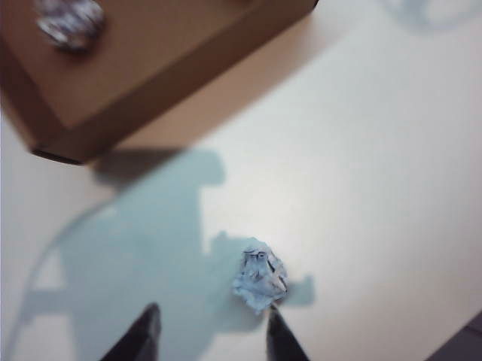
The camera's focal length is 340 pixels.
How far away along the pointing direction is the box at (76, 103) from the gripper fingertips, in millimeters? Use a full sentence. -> For the fingertips to be even with the box at (76, 103), the arm must advance 173 mm.
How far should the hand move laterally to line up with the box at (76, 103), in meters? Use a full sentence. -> The left/right gap between the gripper fingers and the box at (76, 103) measures 0.11 m left.
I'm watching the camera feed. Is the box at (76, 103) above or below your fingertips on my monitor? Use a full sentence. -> The box at (76, 103) appears above the fingertips in the photo.
